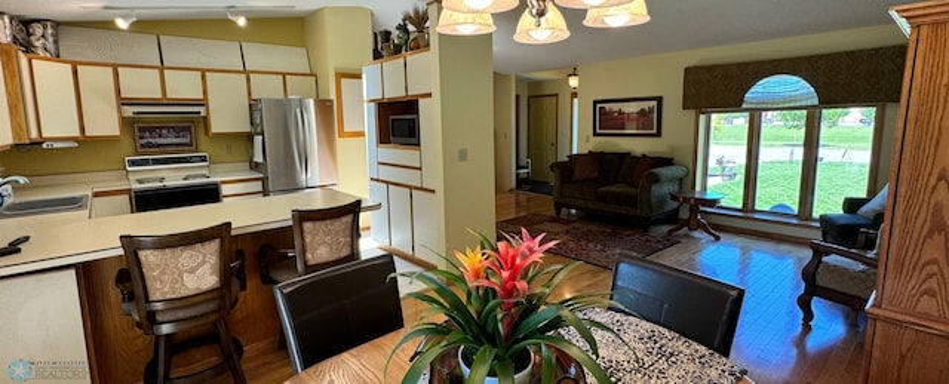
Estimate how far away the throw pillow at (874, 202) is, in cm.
378.5
